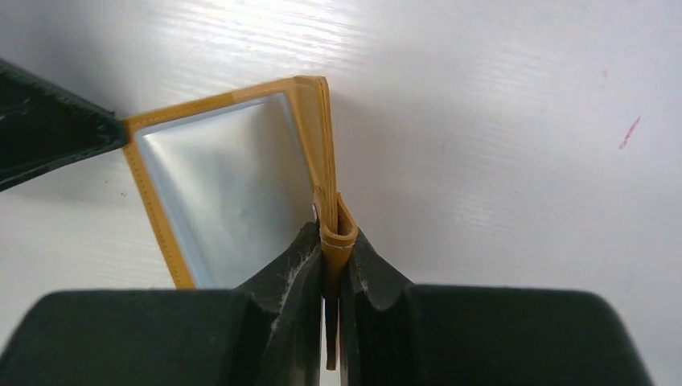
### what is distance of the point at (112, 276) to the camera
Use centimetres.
19.4 centimetres

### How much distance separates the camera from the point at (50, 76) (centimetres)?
16.3 centimetres

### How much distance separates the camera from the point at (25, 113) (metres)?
0.130 metres

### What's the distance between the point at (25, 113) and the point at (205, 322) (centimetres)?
15.0 centimetres

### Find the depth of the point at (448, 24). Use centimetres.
16.0 centimetres

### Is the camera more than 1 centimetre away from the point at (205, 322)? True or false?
true

